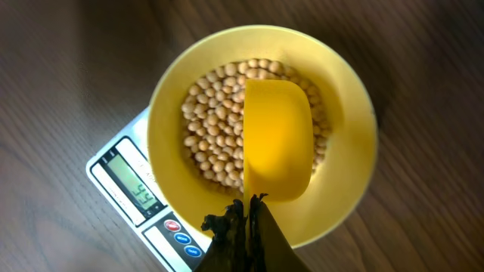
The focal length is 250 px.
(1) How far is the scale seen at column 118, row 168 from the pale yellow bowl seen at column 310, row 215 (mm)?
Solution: 160 mm or so.
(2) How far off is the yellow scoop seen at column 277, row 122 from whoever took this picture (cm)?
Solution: Somewhere near 12.0 cm.
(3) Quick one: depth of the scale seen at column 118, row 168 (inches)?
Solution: Roughly 8.2 in.
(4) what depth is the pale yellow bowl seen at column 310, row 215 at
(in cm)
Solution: It's 14.4 cm away.
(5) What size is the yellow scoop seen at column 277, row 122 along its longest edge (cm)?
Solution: Estimated 6.4 cm.
